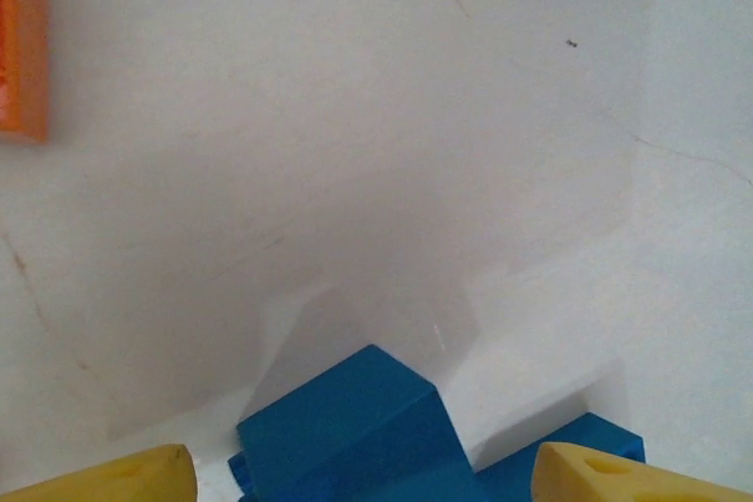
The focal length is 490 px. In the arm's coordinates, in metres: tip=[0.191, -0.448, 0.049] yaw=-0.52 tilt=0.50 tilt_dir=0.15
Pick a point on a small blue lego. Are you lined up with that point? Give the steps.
Small blue lego: at (355, 468)
Going straight down, the gripper lands at: (363, 469)
Error right in the image ~ -0.003 m
Error up in the image ~ 0.002 m
Image right, in the arm's axes = (cos(yaw), sin(yaw)) = (cos(-0.52), sin(-0.52)) = (0.868, -0.497)
Image up, in the arm's axes = (-sin(yaw), cos(yaw)) = (0.497, 0.868)
Move = error right * image right + error up * image up = -0.003 * (0.868, -0.497) + 0.002 * (0.497, 0.868) = (-0.002, 0.003) m
Target = tip + move = (0.191, -0.448) + (-0.002, 0.003) = (0.189, -0.445) m
Length of the move = sqrt((-0.002)**2 + 0.003**2) = 0.004 m
Lined up (within 0.02 m)? 0.004 < 0.02, so yes
